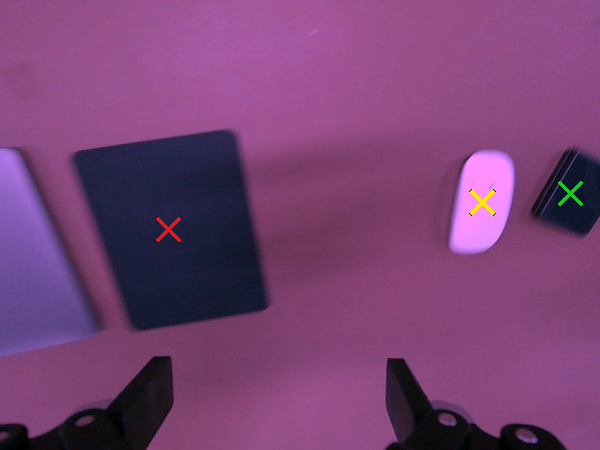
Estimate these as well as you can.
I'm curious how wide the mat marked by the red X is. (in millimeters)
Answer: I'd estimate 156 mm.
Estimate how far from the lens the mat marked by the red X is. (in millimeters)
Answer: It's roughly 382 mm from the lens.
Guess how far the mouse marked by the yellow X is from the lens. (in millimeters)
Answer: Its depth is about 393 mm.
